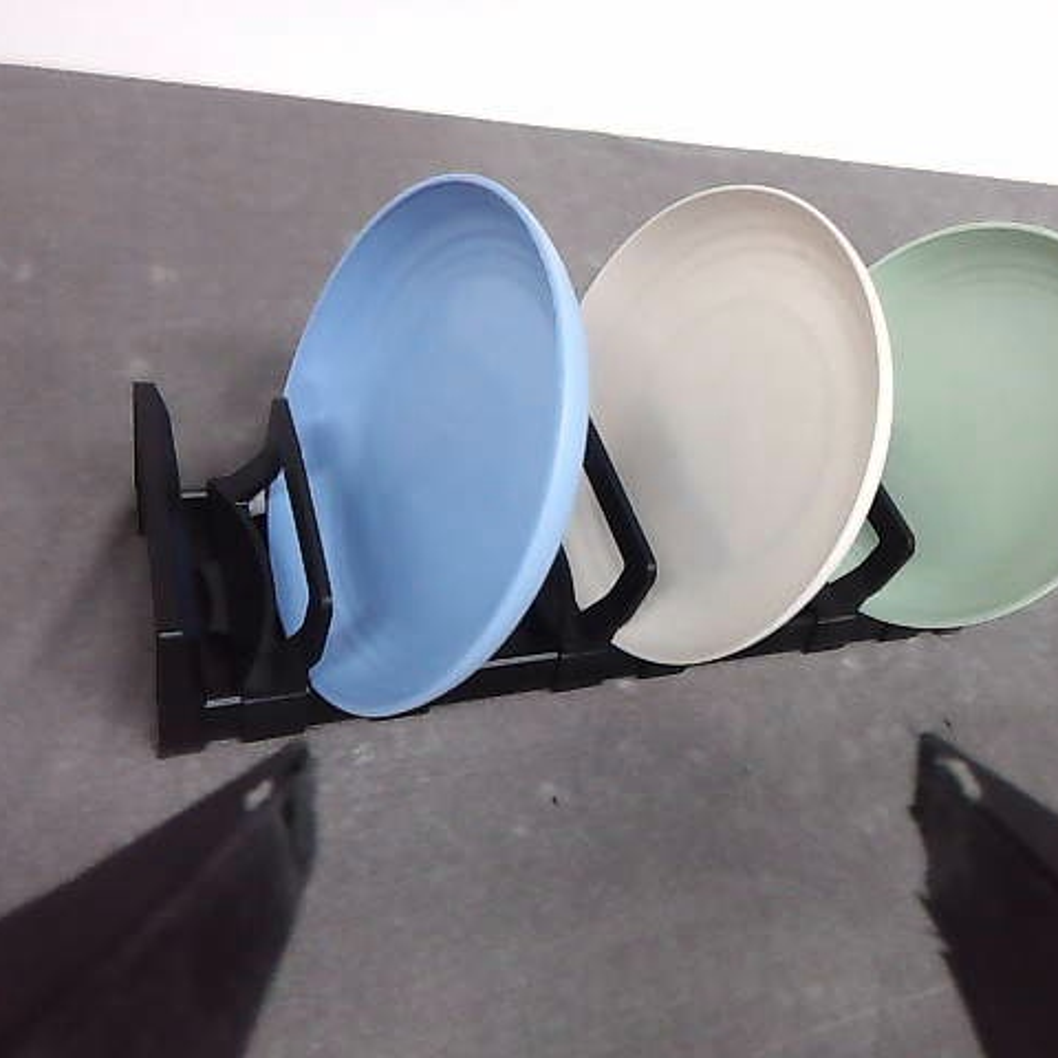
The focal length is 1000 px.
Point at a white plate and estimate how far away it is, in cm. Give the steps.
Location: (732, 318)
Opposite edges: (722, 187), (766, 633)
Apparent size = √((766 − 722)² + (633 − 187)²) = 448 px
Real size ≈ 19.1 cm
Distance from the camera = focal length × real size ÷ apparent size = 1000 × 19.1 ÷ 448 = 42.6 cm
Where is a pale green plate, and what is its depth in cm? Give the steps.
Location: (1021, 342)
Opposite edges: (1008, 611), (1016, 225)
Apparent size = √((1016 − 1008)² + (611 − 225)²) = 386 px
Real size ≈ 18.6 cm
Distance from the camera = focal length × real size ÷ apparent size = 1000 × 18.6 ÷ 386 = 48.2 cm
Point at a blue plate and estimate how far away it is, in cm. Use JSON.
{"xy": [439, 373], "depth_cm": 40.0}
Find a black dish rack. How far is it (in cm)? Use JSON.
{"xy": [232, 677], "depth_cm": 38.4}
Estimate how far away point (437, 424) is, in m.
0.398
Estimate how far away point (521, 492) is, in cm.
34.5
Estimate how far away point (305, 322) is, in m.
0.550
